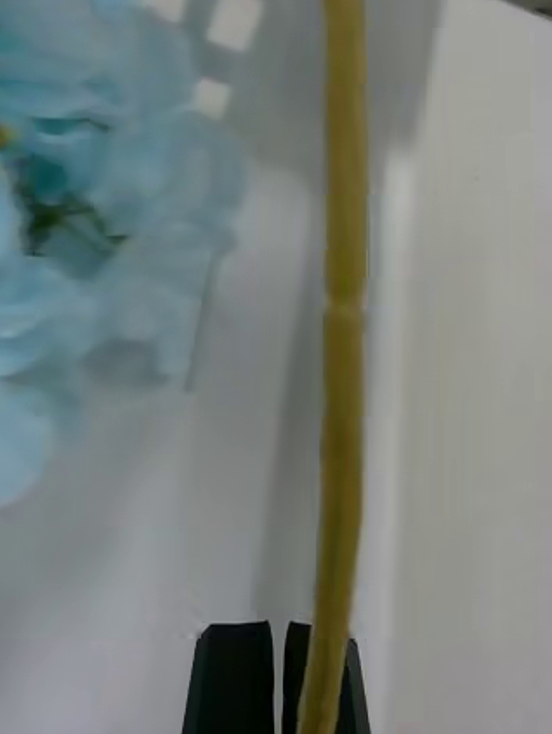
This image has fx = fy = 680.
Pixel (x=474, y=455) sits 0.284 m from the camera.
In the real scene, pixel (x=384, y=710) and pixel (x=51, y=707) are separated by 0.109 m, point to point.
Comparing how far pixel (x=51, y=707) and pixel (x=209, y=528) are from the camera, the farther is pixel (x=209, y=528).
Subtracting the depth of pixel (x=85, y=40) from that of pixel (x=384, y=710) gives 0.101 m.
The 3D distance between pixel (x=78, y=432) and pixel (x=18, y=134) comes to 0.112 m.
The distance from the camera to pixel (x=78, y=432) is 0.225 m.
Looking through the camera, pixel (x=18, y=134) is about 0.138 m away.
